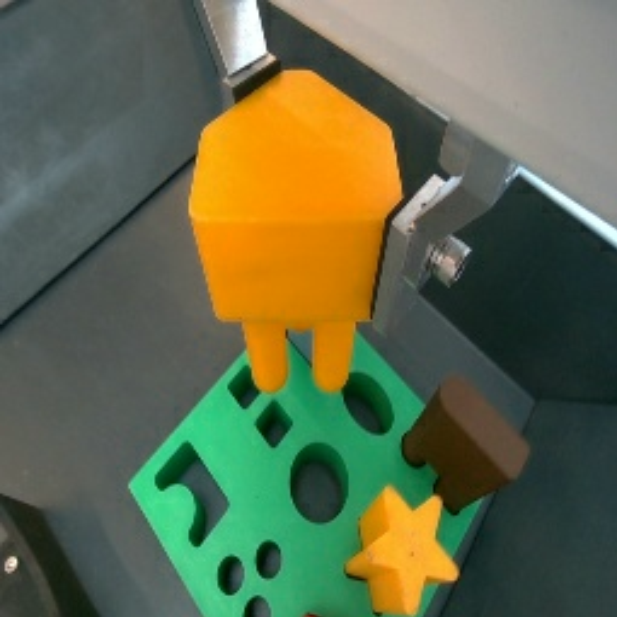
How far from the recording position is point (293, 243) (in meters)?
0.118

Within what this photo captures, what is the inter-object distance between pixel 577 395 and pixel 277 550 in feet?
1.060

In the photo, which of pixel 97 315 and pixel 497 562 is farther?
pixel 97 315

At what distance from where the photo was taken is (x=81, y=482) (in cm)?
37.2

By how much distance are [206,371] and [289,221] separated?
1.108 feet

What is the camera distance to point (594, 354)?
360mm

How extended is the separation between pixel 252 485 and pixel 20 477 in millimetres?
244

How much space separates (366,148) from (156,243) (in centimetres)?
42.5

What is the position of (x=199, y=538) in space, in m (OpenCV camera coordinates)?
(-0.100, 0.158, 0.341)

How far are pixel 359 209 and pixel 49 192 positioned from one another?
47.7 cm

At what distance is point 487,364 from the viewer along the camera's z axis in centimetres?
44.0

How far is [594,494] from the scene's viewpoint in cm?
32.4

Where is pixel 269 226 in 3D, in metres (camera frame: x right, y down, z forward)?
(-0.012, -0.019, 0.114)

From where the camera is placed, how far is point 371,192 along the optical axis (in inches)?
4.49

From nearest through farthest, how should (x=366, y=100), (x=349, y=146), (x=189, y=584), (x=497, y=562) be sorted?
1. (x=349, y=146)
2. (x=189, y=584)
3. (x=497, y=562)
4. (x=366, y=100)

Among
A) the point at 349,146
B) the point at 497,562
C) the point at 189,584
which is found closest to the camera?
the point at 349,146

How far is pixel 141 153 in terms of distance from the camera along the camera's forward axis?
1.653 feet

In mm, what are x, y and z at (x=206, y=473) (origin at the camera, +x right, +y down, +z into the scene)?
(-102, 124, 377)

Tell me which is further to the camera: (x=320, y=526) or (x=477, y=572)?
(x=477, y=572)

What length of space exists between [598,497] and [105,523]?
446mm

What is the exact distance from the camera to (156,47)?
20.03 inches

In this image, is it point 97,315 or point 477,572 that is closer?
point 477,572

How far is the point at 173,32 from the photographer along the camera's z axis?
52.0 centimetres
